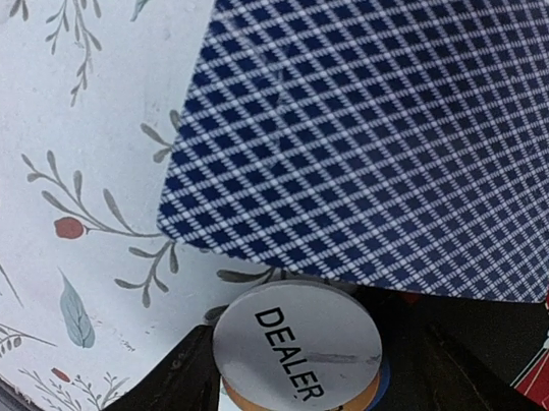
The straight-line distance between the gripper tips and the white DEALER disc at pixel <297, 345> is 0.010 m.
